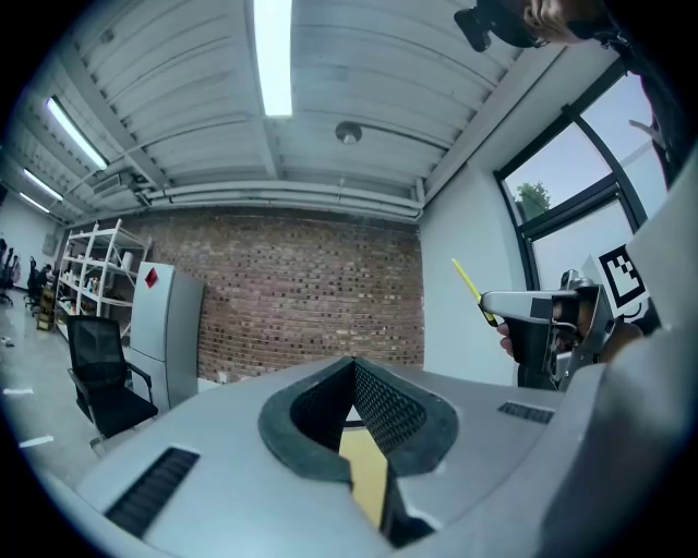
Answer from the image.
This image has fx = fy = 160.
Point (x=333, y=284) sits 1.79 m from the camera.
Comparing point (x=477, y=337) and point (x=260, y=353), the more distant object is point (x=260, y=353).
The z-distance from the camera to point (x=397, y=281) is 1.93 m.
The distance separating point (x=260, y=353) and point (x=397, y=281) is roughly 1.73 m.
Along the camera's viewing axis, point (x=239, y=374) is 1.39 m out.
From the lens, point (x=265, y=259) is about 1.71 m away.
